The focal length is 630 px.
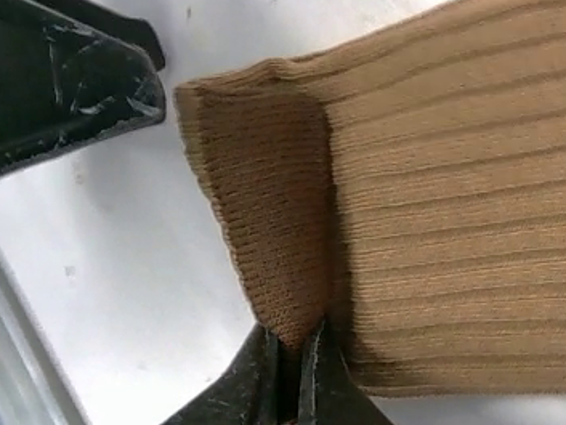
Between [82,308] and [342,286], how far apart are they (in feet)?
0.46

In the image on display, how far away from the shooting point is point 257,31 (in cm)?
16.6

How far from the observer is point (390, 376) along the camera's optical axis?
0.14m

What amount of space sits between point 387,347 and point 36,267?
187 mm

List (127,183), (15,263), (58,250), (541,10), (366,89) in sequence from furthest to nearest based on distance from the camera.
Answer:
(15,263), (58,250), (127,183), (366,89), (541,10)

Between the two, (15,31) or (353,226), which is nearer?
(15,31)

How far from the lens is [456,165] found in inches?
4.87

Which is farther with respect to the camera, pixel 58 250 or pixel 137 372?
pixel 58 250

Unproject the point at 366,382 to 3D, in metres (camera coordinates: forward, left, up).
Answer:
(0.142, -0.019, -0.039)

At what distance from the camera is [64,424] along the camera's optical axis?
0.876 ft

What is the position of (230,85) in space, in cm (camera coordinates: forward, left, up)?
(14.2, 1.2, 2.8)

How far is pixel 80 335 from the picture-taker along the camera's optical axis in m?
0.25

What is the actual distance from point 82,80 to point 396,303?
7.6cm

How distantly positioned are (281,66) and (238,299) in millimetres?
69

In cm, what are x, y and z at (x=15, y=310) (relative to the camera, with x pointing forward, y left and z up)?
(29.2, 12.2, -4.5)

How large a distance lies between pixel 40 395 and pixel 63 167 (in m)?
0.11

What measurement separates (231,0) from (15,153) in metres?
0.08

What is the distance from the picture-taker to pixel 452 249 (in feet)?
0.41

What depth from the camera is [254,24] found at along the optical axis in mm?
167

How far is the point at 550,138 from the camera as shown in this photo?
4.34 inches

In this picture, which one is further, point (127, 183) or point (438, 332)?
point (127, 183)

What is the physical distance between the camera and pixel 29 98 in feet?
0.38

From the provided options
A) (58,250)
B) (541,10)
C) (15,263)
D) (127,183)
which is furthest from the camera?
(15,263)
